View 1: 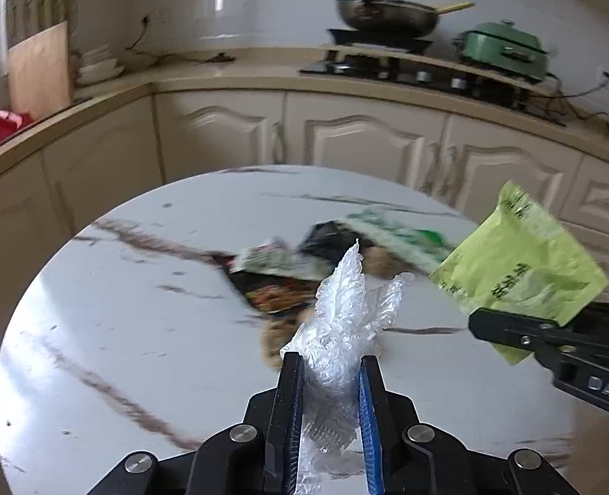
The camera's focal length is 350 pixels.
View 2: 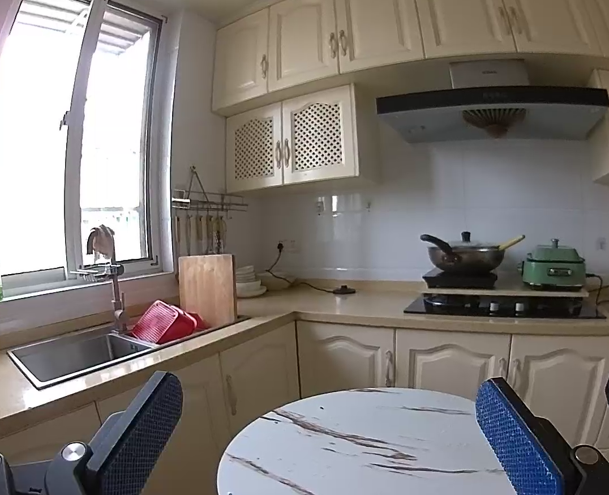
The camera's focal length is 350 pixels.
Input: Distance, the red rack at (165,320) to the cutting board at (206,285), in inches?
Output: ~9.0 in
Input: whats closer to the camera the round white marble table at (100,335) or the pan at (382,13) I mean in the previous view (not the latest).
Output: the round white marble table
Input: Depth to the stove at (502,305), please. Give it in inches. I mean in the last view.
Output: ~42.7 in
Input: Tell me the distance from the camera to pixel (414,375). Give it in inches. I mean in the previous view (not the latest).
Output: ~10.2 in
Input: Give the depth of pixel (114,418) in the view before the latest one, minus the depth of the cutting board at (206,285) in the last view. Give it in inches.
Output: -43.8 in
